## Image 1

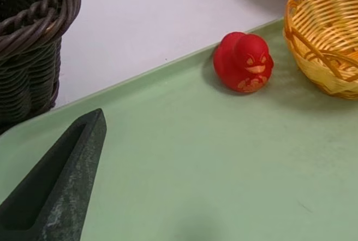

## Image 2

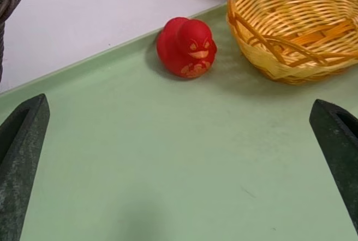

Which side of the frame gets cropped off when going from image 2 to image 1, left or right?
Right.
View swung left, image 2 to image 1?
Yes.
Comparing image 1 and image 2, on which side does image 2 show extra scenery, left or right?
Right.
